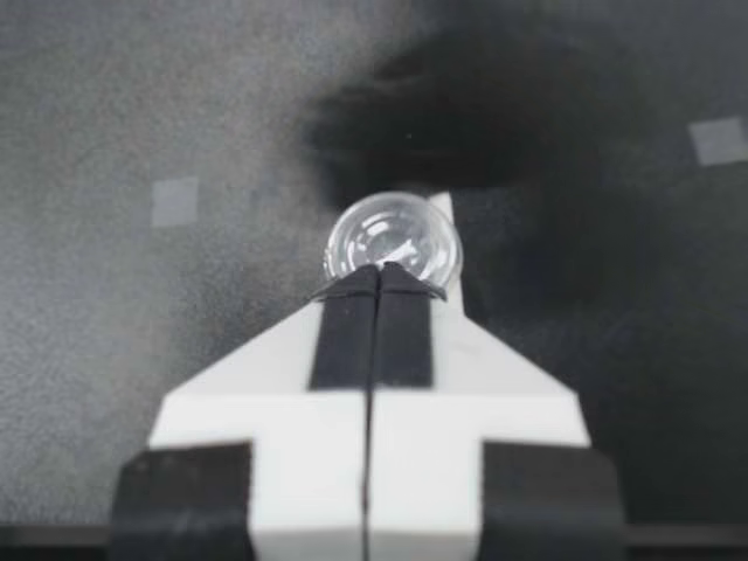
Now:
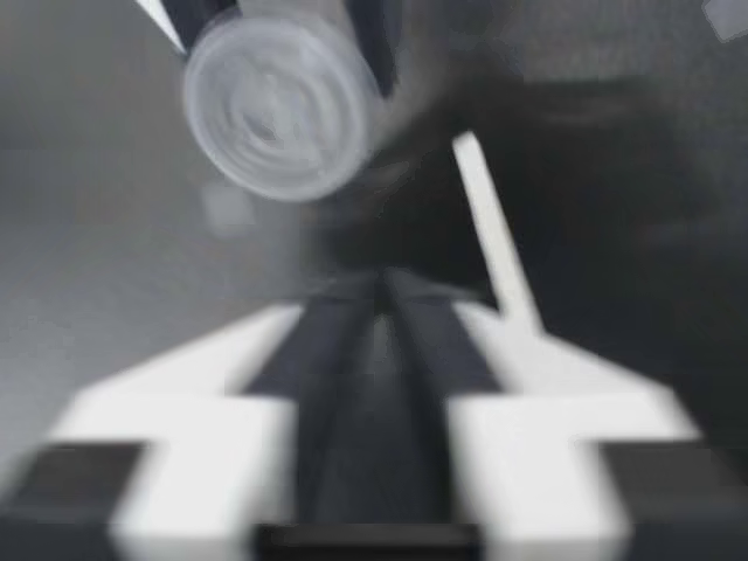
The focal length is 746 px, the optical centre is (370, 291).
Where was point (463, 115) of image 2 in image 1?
[443, 171]
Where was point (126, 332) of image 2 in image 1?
[36, 307]
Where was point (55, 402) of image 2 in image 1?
out of view
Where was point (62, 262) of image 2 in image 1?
out of view
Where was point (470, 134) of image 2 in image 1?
[446, 193]
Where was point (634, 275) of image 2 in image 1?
[576, 376]
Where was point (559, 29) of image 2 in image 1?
[553, 112]
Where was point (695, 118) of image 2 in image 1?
[663, 237]
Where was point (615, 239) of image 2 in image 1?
[566, 336]
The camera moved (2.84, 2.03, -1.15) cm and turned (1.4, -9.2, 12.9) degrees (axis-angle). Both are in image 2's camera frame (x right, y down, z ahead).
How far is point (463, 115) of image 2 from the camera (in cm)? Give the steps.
Same point in image 1: (443, 171)
Lens distortion: small
Without the rotation = (443, 171) rotated by (-1.4, 9.2, -12.9) degrees = (538, 159)
Parallax in x = 538 - 463 = 75 px
Pixels from centre = 538 - 370 = 168 px
Depth = (focal length * move right - pixels from centre * move ahead) / parallax = (746 * 2.84 - 168 * (-1.15)) / 75 = (2118.64 - (-193.2)) / 75 = 2311.84 / 75 = 30.8 cm
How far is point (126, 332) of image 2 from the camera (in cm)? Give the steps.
Same point in image 1: (36, 307)
Lens distortion: small
Without the rotation = (36, 307) rotated by (-1.4, 9.2, -12.9) degrees = (183, 381)
Parallax in x = 183 - 126 = 57 px
Pixels from centre = 183 - 370 = -187 px
Depth = (focal length * move right - pixels from centre * move ahead) / parallax = (746 * 2.84 - (-187) * (-1.15)) / 57 = (2118.64 - 215.05) / 57 = 1903.59 / 57 = 33.4 cm
